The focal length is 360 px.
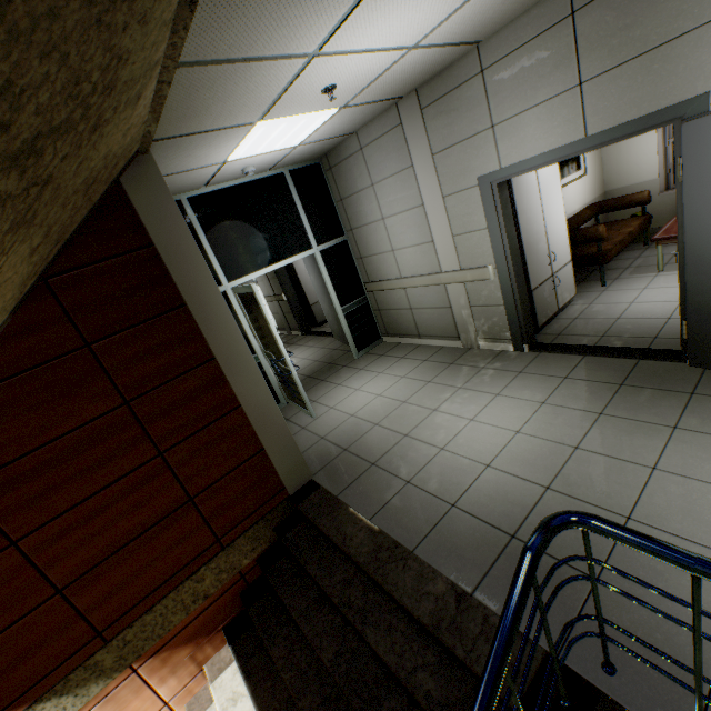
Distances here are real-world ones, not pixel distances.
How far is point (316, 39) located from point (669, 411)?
3749mm

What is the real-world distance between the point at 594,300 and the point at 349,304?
3776 mm

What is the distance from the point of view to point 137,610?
2.90 m

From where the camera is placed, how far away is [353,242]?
20.0ft

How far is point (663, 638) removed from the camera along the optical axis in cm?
169

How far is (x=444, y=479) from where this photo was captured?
3.09 m

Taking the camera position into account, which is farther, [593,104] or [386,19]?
[593,104]

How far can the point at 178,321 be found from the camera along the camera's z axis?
2.91 meters

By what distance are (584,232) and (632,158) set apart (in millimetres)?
2960

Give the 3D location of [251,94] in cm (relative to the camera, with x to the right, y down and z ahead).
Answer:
(-75, -188, 257)

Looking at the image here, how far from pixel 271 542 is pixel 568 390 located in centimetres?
334

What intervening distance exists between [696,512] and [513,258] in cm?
292

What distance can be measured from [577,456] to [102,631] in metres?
3.97

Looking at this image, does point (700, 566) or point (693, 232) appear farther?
point (693, 232)

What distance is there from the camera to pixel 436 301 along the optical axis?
534cm

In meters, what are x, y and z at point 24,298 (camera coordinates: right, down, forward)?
(-2.11, -0.37, 2.27)

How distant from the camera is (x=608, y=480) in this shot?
2.54 meters

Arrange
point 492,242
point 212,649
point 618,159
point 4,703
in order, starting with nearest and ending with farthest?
1. point 4,703
2. point 212,649
3. point 492,242
4. point 618,159

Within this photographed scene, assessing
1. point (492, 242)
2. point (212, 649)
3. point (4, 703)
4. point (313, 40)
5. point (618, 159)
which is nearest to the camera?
point (313, 40)

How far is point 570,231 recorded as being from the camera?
5484 mm

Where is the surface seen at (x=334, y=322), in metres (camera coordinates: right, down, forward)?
(-0.42, -0.68, 7.34)

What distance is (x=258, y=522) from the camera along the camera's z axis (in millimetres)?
3434

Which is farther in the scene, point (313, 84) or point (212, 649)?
point (212, 649)
